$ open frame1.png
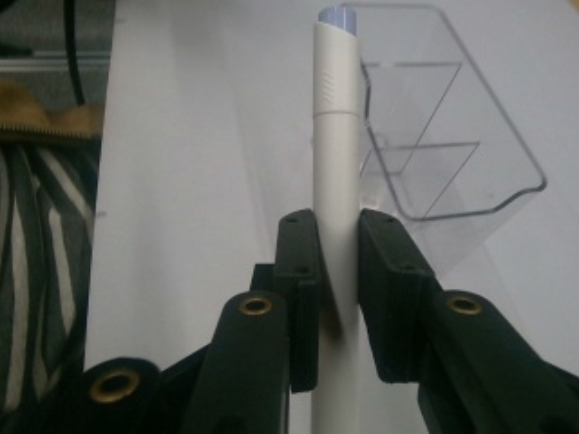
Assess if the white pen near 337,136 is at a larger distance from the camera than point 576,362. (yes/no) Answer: No
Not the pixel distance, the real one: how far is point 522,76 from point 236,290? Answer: Around 34.3 cm
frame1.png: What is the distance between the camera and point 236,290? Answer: Around 22.7 cm
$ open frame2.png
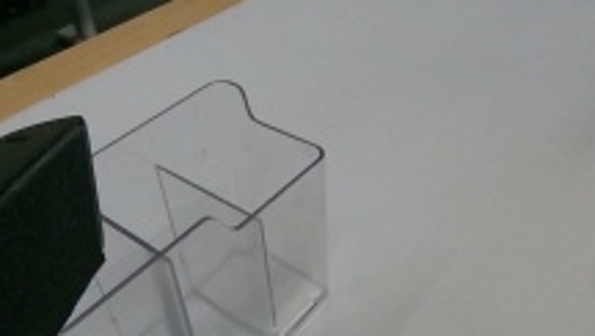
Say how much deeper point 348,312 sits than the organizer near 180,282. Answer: Around 9.3 cm
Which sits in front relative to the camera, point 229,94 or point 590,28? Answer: Point 229,94
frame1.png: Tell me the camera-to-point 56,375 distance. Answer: Around 23.8 cm
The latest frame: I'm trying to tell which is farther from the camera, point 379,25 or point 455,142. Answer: Point 379,25
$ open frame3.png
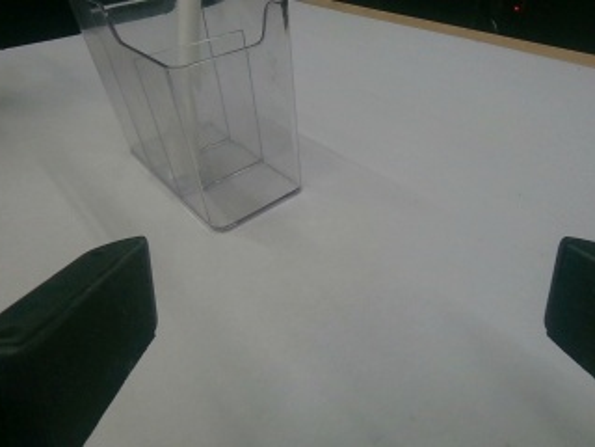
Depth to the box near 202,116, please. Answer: Around 17.4 cm
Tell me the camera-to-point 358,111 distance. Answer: Around 31.6 cm
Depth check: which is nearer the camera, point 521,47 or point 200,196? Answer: Point 200,196
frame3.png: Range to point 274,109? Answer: Around 19.6 cm
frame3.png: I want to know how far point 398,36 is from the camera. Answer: Around 44.9 cm
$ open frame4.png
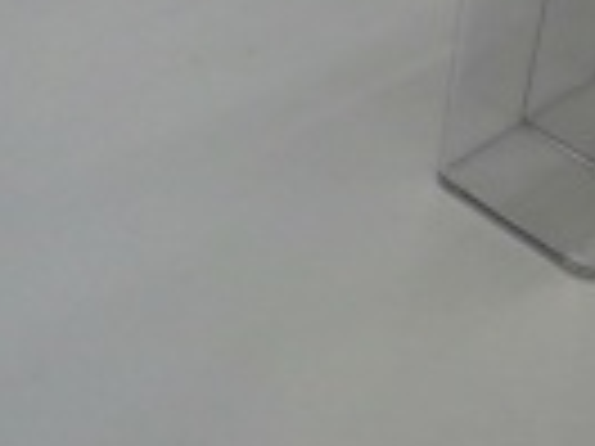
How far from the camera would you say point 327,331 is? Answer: Around 24.3 cm
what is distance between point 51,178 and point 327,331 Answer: Around 9.7 cm
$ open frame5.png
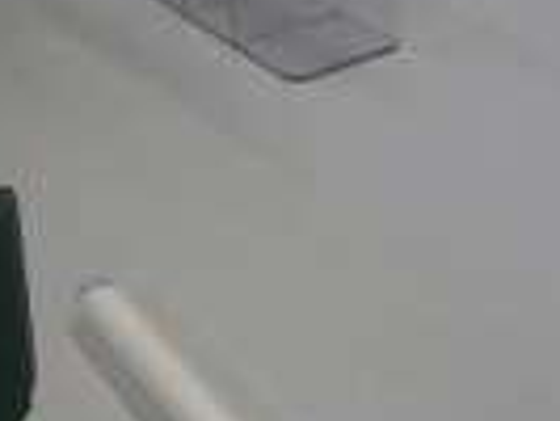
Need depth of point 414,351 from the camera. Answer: Around 23.9 cm
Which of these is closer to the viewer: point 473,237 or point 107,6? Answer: Point 473,237
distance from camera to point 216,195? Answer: Around 29.9 cm
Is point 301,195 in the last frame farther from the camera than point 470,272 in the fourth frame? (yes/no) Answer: Yes
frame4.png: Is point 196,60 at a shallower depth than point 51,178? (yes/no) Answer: No
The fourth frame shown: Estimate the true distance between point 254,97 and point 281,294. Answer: Around 8.8 cm
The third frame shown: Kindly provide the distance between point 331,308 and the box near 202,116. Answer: Around 9.9 cm
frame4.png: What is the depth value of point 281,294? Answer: Around 25.3 cm
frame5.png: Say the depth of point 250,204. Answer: Around 29.5 cm
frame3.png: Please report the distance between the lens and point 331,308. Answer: Around 17.2 cm
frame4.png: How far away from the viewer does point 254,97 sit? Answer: Around 31.8 cm
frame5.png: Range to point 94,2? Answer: Around 43.3 cm
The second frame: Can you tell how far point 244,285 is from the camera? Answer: Around 23.0 cm
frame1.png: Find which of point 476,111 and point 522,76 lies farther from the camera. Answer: Point 522,76
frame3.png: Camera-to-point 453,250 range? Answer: Around 19.4 cm
